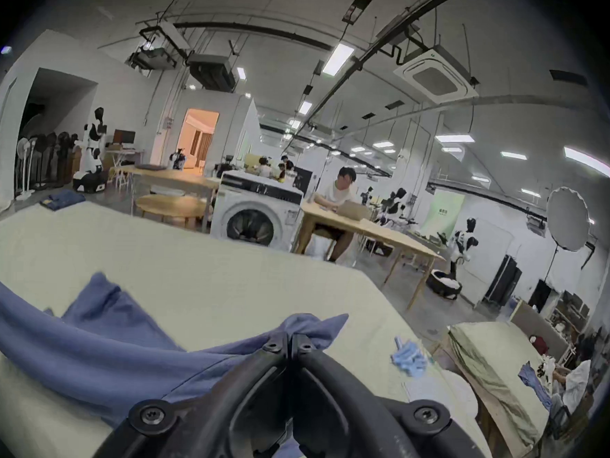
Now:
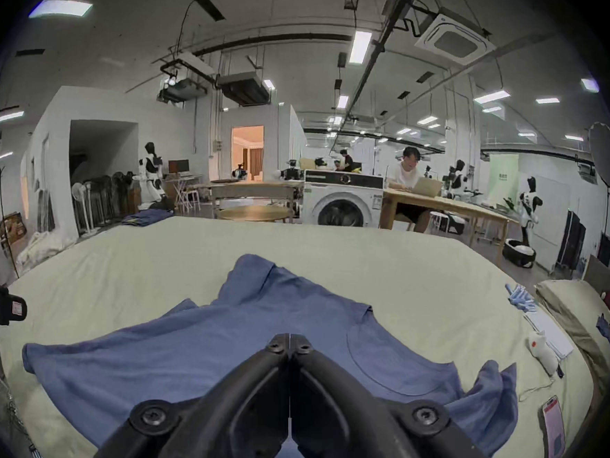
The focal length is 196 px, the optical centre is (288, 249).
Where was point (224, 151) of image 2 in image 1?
[173, 130]
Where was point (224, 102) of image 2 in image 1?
[188, 80]
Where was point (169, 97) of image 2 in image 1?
[138, 62]
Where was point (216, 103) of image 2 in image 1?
[181, 80]
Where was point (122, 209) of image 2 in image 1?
[59, 173]
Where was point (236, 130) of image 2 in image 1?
[192, 111]
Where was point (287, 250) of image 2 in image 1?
[156, 265]
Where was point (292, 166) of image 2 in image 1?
[227, 161]
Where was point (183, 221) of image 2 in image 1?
[89, 210]
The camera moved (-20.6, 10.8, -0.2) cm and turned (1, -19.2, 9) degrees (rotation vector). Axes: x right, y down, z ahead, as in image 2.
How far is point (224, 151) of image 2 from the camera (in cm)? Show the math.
Match in image 1: (173, 130)
Lens distortion: too large to triangulate
Depth by eye: about 580.9 cm
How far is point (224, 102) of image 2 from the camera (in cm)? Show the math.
Match in image 1: (188, 80)
Lens distortion: too large to triangulate
Depth by eye: about 520.0 cm
